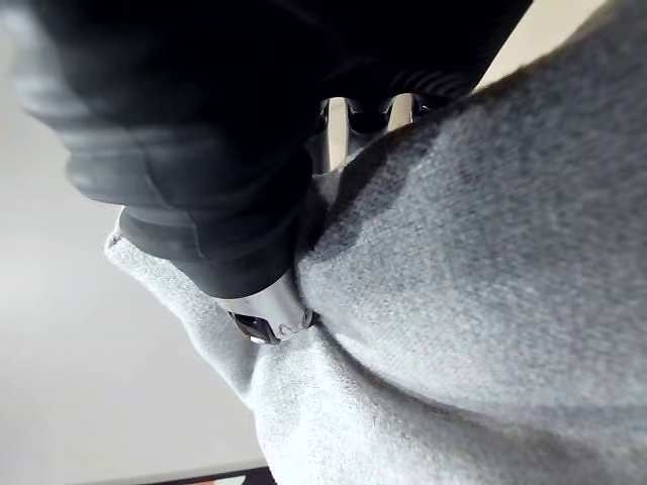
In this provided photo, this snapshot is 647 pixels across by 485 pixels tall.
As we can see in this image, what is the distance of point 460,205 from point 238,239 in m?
0.047

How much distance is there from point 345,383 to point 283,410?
0.040 metres

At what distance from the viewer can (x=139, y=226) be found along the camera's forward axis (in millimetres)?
70

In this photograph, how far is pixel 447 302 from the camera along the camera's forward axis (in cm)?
6.7

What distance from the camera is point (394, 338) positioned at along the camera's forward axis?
0.252 feet

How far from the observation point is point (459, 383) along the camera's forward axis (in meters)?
0.073

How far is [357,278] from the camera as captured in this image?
75 mm

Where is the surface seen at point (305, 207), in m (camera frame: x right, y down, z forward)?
(-0.002, -0.011, 0.073)

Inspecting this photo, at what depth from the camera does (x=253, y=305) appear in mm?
81

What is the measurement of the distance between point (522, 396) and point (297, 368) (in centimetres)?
6.4

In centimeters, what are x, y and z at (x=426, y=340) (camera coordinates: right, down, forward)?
(2.6, 2.1, 7.3)

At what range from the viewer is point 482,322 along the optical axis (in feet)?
0.211

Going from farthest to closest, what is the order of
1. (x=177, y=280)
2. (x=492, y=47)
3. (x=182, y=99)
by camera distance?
(x=177, y=280)
(x=492, y=47)
(x=182, y=99)

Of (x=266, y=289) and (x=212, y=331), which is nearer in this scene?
(x=266, y=289)

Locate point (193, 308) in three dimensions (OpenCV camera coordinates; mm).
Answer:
(-44, 20, 109)

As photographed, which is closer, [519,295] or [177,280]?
[519,295]

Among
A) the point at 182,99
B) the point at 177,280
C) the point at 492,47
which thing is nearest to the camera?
the point at 182,99

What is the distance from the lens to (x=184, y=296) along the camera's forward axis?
0.106 m

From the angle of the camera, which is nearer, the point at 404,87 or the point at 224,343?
the point at 404,87

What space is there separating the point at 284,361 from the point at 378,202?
7.0cm

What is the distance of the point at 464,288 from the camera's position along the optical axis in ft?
0.211

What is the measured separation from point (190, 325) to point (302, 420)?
0.175ft
